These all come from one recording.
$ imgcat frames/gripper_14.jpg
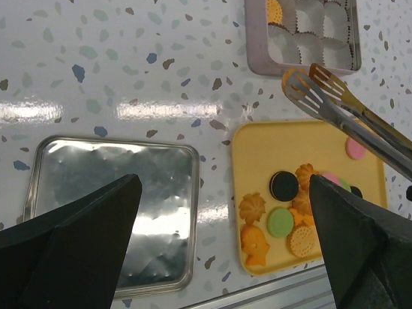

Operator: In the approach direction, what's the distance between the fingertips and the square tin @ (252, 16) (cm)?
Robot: Looks like 33.0 centimetres.
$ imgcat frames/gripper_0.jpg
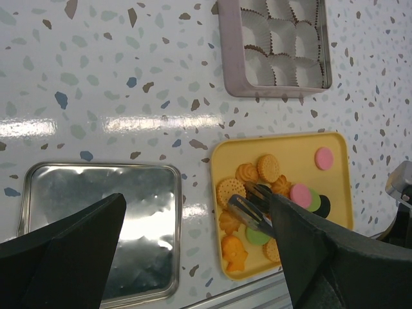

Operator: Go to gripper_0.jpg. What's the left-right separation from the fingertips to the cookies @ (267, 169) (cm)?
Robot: 10.2 centimetres to the right or so.
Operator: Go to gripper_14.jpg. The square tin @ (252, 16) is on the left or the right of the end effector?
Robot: Going by the photo, right.
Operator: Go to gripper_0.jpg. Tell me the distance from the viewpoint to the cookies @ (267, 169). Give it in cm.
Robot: Close to 40.5 centimetres.
